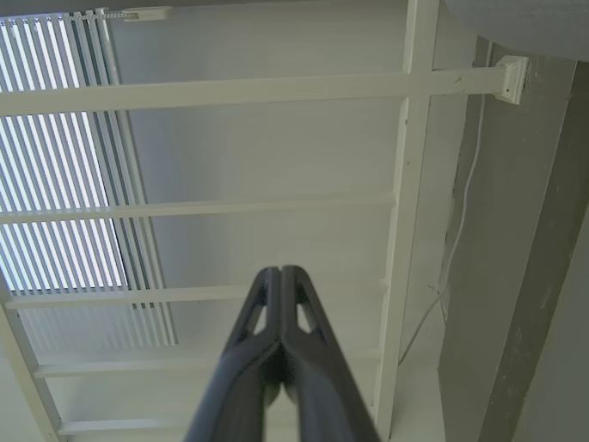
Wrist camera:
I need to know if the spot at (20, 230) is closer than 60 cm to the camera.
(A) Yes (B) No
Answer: B
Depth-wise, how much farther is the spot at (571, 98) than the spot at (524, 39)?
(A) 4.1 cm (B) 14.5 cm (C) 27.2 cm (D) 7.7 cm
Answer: C
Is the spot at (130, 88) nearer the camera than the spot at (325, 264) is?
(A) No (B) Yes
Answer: B
